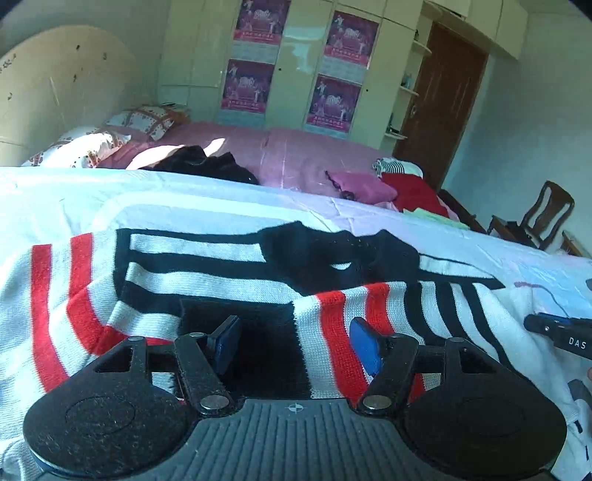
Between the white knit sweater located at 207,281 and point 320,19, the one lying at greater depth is point 320,19.
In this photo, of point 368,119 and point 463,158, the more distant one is point 463,158.
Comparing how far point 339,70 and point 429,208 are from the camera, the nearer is point 429,208.
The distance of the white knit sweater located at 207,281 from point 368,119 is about 8.2 ft.
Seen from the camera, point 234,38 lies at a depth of 5.5 ft.
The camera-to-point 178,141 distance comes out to 4.3 ft.
